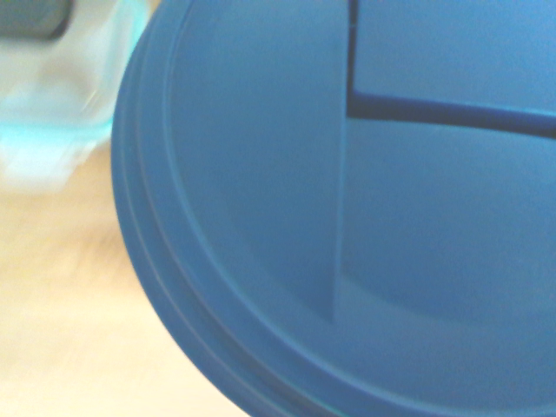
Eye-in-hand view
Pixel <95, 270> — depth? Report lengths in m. 0.398
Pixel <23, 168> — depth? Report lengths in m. 0.412
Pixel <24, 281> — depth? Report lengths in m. 0.396
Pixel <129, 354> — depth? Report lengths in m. 0.382
